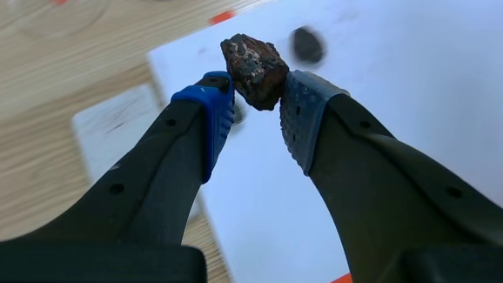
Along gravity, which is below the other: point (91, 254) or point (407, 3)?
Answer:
point (407, 3)
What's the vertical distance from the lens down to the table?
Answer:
9.6 in
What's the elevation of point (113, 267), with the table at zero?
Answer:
7.4 in
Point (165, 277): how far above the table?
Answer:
7.5 in
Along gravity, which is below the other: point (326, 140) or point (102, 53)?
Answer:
point (102, 53)
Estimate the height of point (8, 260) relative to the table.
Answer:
7.4 in
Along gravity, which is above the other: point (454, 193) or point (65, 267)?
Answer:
point (65, 267)
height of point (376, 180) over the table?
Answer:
6.0 in
